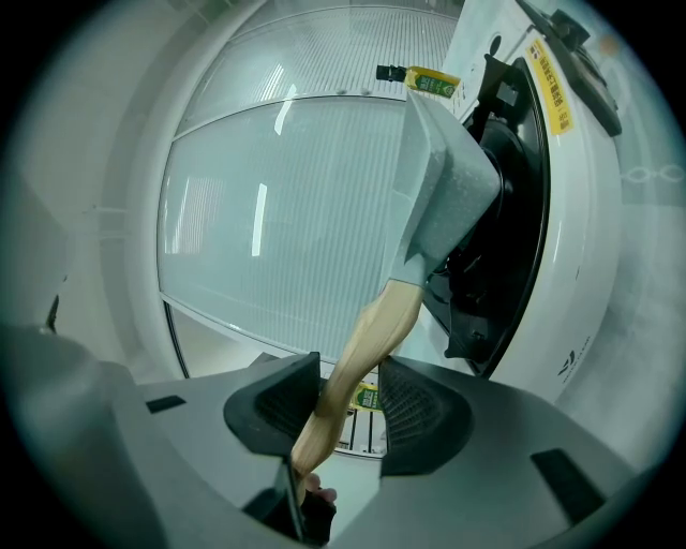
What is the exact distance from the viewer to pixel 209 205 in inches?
22.41

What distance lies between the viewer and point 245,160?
1.661 ft

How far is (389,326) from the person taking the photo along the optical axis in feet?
0.33

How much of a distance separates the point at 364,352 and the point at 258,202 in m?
0.64

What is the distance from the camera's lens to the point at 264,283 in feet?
2.01

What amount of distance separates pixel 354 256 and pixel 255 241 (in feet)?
1.26

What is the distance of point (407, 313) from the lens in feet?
0.33

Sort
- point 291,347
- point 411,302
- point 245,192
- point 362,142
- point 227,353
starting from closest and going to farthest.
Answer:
point 411,302 → point 362,142 → point 245,192 → point 291,347 → point 227,353

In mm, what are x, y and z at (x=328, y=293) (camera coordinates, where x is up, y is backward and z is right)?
(-73, -582, -59)

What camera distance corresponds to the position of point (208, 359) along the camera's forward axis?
117.5cm

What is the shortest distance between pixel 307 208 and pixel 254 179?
255 millimetres

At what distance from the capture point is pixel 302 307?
61.0cm

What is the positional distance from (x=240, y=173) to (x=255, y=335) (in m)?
0.71

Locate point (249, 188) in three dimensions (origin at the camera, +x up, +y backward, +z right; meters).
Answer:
(0.329, -0.531, -0.369)

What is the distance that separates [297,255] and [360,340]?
0.51 m

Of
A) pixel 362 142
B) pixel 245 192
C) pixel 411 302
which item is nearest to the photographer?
pixel 411 302

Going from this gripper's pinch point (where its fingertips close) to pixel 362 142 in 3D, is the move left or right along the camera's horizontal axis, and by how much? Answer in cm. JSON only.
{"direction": "right", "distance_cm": 6.7}

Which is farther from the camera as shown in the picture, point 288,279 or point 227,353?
point 227,353

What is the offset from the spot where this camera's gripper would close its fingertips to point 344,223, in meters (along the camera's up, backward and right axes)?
(0.216, -0.411, 0.007)

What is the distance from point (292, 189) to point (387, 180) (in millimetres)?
323

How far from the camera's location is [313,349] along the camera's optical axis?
649 mm

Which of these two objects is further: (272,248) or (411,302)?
(272,248)

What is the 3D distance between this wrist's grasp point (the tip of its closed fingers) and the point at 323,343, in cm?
58.6

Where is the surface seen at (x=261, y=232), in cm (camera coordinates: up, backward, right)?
(15.6, -56.5, -31.7)

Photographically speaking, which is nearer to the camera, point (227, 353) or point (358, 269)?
point (358, 269)

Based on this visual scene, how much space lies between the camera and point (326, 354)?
64.7 cm

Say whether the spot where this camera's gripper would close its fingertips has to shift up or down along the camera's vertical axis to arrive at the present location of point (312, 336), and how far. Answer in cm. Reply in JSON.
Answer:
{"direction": "down", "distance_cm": 20.6}
